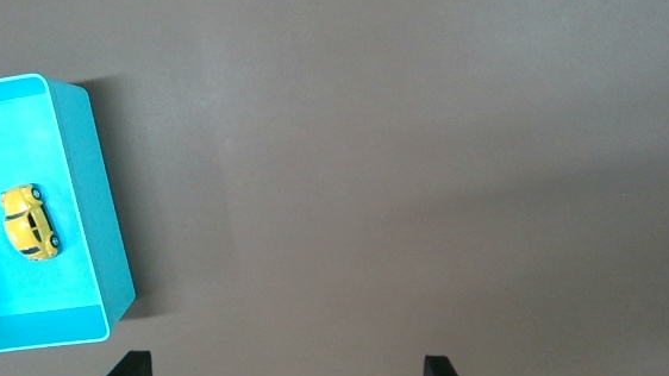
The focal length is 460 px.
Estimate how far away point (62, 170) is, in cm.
62.2
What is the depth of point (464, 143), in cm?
59.3
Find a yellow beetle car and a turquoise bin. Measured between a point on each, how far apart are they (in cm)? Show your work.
Yellow beetle car: pixel (32, 237), depth ≈ 60.8 cm
Turquoise bin: pixel (22, 130), depth ≈ 61.4 cm
Offset across the image ≈ 14.4 cm
Depth offset = 61.4 - 60.8 = 0.6 cm
Distance = √(offset across the image² + depth offset²) = √(14.4² + 0.6²) = 14.4 cm
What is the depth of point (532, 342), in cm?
64.5
